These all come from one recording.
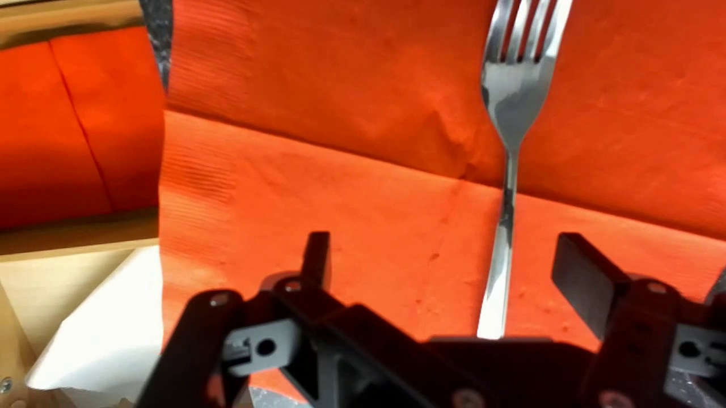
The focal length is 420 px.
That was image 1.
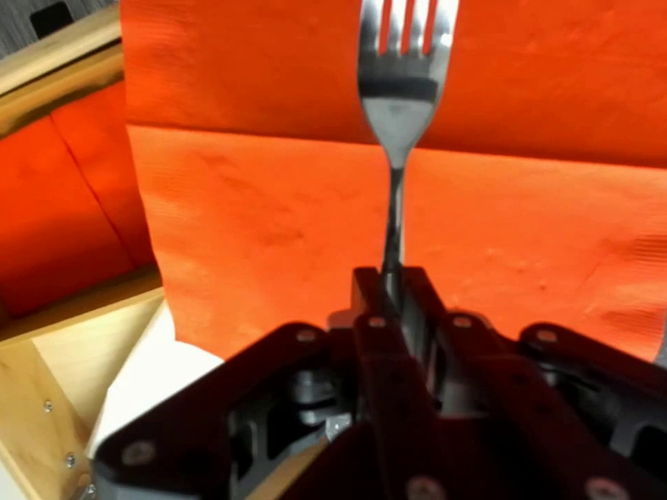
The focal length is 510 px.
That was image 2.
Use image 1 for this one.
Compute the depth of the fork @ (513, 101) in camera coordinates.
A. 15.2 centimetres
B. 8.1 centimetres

A

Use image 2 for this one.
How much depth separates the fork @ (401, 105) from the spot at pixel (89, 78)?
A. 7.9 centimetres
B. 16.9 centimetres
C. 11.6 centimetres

B

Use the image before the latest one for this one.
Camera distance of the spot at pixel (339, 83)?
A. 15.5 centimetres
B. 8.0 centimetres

A

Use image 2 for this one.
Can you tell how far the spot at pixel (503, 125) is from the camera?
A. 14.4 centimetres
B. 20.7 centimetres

B

